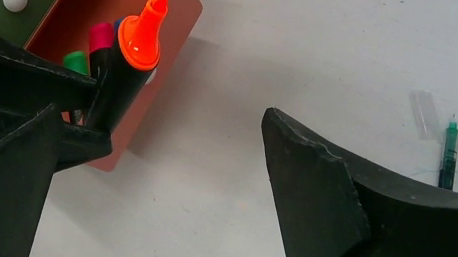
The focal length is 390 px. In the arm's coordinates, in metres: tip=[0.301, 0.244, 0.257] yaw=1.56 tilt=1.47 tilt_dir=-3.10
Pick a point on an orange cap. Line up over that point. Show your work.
Orange cap: at (139, 32)
Spot straight below the gripper: (298, 230)
Gap right in the picture ≈ 0.003 m
Gap up in the picture ≈ 0.023 m
Picture right, in the arm's axes = (cos(yaw), sin(yaw)) = (cos(1.56), sin(1.56)) = (0.011, 1.000)
Picture up, in the arm's axes = (-sin(yaw), cos(yaw)) = (-1.000, 0.011)
Move = gap right · picture right + gap up · picture up = 0.003 · (0.011, 1.000) + 0.023 · (-1.000, 0.011) = (-0.023, 0.003) m
Target = tip + move = (0.301, 0.244) + (-0.023, 0.003) = (0.278, 0.247) m
Distance to move = √((-0.023)² + 0.003²) = 0.023 m
Lined up already (within 0.02 m)? 0.023 ≥ 0.02, so no
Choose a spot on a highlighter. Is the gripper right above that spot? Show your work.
Highlighter: at (134, 53)
Spot straight below the gripper: (298, 230)
Gap right in the picture ≈ 0.000 m
Gap up in the picture ≈ 0.017 m
Picture right, in the arm's axes = (cos(yaw), sin(yaw)) = (cos(1.56), sin(1.56)) = (0.011, 1.000)
Picture up, in the arm's axes = (-sin(yaw), cos(yaw)) = (-1.000, 0.011)
Move = gap right · picture right + gap up · picture up = 0.000 · (0.011, 1.000) + 0.017 · (-1.000, 0.011) = (-0.017, 0.000) m
Target = tip + move = (0.301, 0.244) + (-0.017, 0.000) = (0.284, 0.244) m
Distance to move = √((-0.017)² + 0.000²) = 0.017 m
Lined up (within 0.02 m)? 0.017 < 0.02, so yes
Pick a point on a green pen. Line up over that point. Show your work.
Green pen: at (448, 172)
Spot straight below the gripper: (298, 230)
Gap right in the picture ≈ 0.119 m
Gap up in the picture ≈ 0.030 m
Picture right, in the arm's axes = (cos(yaw), sin(yaw)) = (cos(1.56), sin(1.56)) = (0.011, 1.000)
Picture up, in the arm's axes = (-sin(yaw), cos(yaw)) = (-1.000, 0.011)
Move = gap right · picture right + gap up · picture up = 0.119 · (0.011, 1.000) + 0.030 · (-1.000, 0.011) = (-0.029, 0.119) m
Target = tip + move = (0.301, 0.244) + (-0.029, 0.119) = (0.272, 0.363) m
Distance to move = √((-0.029)² + 0.119²) = 0.122 m
Lined up already (within 0.02 m)? 0.122 ≥ 0.02, so no
